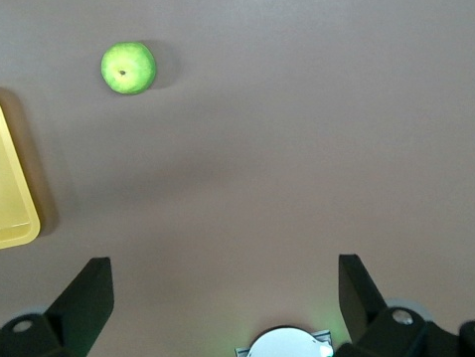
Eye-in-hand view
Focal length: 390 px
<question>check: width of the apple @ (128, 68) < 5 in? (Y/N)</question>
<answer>Y</answer>
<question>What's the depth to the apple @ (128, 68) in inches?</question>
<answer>22 in</answer>
